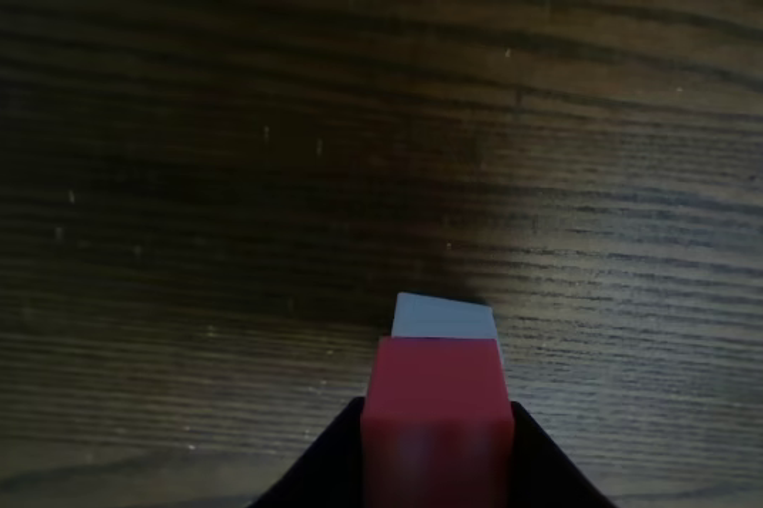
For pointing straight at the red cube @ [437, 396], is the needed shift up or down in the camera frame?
up
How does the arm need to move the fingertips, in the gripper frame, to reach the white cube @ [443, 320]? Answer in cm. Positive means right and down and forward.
(+0.1, -0.8, +2.8)
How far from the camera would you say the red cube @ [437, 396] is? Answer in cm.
8.1
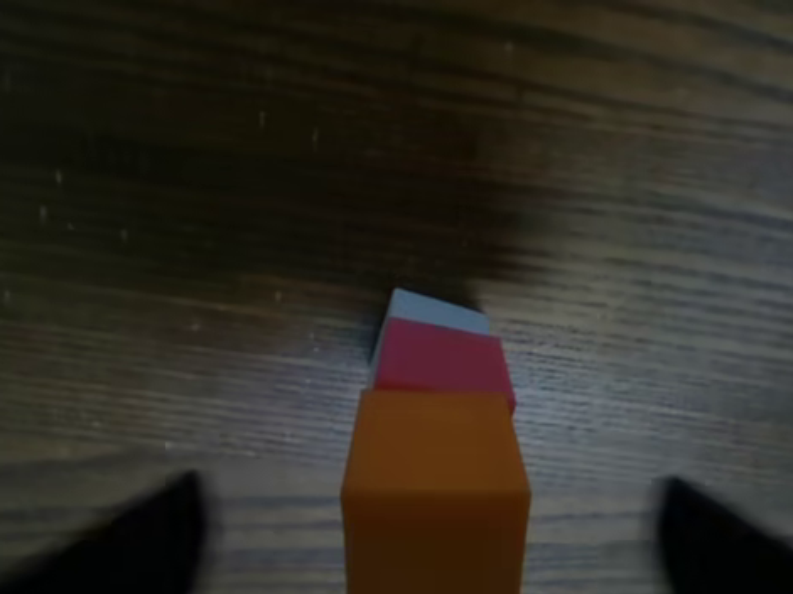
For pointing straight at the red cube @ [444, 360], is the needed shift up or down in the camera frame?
up
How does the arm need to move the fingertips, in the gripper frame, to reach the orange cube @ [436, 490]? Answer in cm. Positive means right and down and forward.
(+0.2, -1.9, -1.4)
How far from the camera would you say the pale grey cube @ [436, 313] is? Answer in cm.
14.1
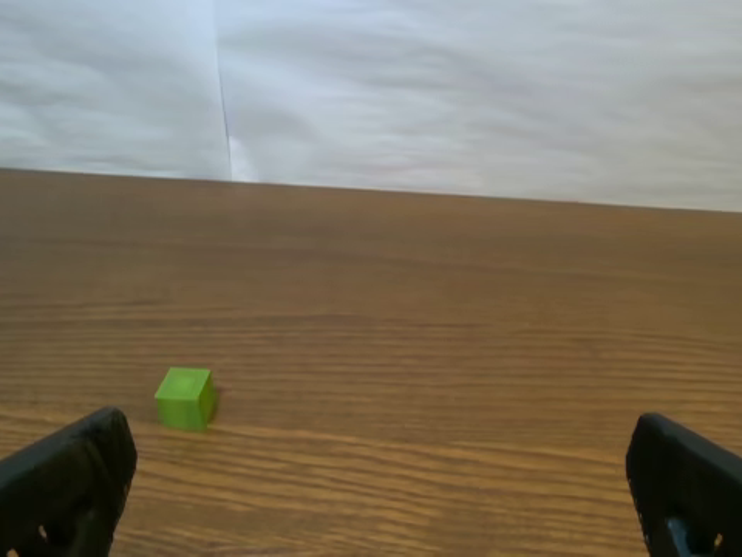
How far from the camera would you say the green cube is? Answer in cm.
30.2
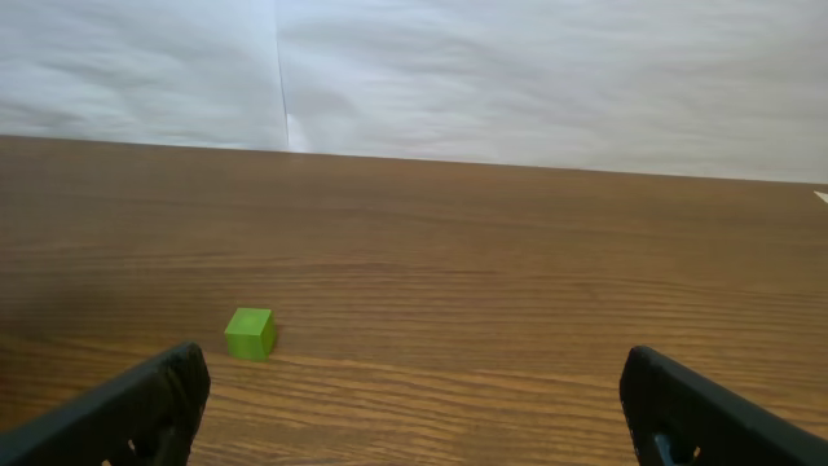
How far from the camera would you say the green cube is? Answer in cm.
30.2
